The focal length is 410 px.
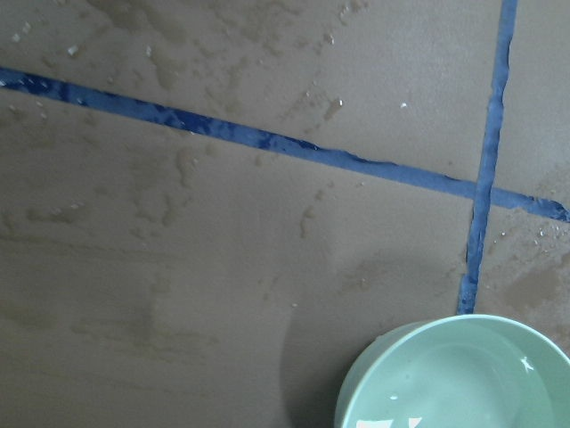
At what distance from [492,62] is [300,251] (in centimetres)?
15.6

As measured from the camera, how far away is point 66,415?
192 millimetres

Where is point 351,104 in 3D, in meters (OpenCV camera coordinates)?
(0.036, -0.060, 0.224)

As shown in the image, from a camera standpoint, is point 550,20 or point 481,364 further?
point 550,20

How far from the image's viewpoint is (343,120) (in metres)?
0.22

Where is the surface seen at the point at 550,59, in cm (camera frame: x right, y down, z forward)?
(15.7, -9.3, 24.4)

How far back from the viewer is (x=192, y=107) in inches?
8.32

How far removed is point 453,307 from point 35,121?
0.23 m

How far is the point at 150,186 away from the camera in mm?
205

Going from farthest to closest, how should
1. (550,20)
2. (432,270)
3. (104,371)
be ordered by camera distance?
(550,20)
(432,270)
(104,371)

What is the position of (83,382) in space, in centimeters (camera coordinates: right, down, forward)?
(-9.5, 7.8, 19.4)

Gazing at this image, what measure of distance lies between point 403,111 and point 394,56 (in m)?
0.03

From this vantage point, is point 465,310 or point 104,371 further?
point 465,310

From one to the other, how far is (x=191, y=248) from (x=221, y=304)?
0.103ft

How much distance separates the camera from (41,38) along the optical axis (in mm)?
203

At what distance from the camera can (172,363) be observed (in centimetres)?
20.0

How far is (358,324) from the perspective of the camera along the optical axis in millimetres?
215

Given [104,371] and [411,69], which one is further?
[411,69]

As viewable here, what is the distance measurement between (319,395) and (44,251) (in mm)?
151

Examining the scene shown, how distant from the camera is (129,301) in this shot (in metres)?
0.20

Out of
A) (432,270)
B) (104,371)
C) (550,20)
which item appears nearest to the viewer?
(104,371)

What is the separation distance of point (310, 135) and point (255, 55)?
5.1 cm

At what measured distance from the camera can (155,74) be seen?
210mm
